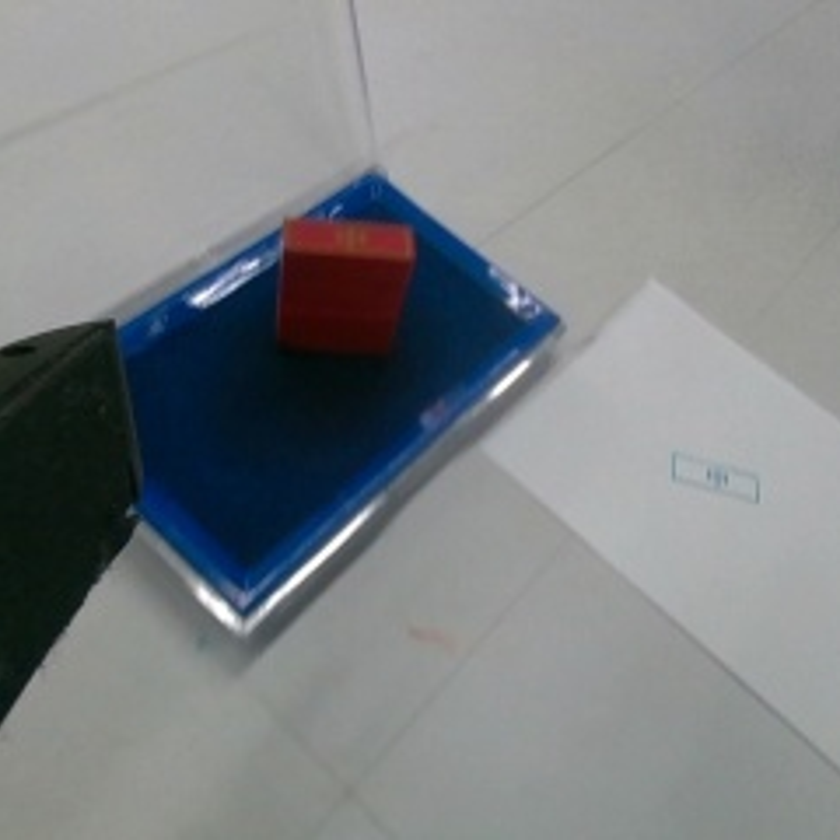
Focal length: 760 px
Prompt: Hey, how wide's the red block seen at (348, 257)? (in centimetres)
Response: 3.1 cm

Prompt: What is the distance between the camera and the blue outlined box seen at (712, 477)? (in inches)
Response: 9.5 in

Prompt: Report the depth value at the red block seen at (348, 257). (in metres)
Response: 0.183 m

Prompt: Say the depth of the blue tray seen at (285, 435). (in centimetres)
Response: 20.1 cm

